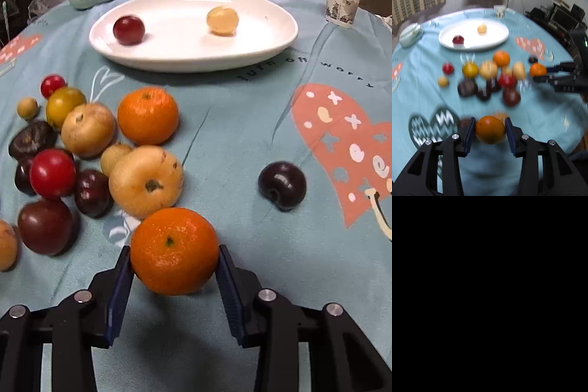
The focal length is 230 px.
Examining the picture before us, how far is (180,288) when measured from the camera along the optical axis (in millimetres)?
99

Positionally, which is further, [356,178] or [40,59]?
[40,59]

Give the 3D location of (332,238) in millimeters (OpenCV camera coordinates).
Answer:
(94, 29, 139)

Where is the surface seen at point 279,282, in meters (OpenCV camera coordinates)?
(0.052, 0.053, 0.131)

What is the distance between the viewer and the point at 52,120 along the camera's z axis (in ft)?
0.546

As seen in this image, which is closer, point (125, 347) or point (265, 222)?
point (125, 347)

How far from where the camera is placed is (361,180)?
0.501 ft

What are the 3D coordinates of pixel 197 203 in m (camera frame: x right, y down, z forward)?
(0.001, 0.005, 0.153)

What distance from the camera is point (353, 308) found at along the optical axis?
0.385ft

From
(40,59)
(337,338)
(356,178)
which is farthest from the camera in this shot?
(40,59)

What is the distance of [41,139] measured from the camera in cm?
16.5

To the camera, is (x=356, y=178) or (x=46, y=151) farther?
(x=356, y=178)

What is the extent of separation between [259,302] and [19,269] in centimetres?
16.9

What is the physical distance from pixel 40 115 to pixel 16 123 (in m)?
0.037

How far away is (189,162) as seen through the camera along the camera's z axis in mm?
165

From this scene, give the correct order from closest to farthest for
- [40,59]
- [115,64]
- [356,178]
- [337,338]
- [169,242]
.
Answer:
[337,338] → [169,242] → [356,178] → [115,64] → [40,59]

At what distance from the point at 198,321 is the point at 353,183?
0.493 feet

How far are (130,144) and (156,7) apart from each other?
0.265 metres

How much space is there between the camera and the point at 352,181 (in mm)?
153

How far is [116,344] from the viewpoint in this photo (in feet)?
0.380

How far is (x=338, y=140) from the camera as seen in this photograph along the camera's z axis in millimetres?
166

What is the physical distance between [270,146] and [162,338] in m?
0.151

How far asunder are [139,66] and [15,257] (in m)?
0.192
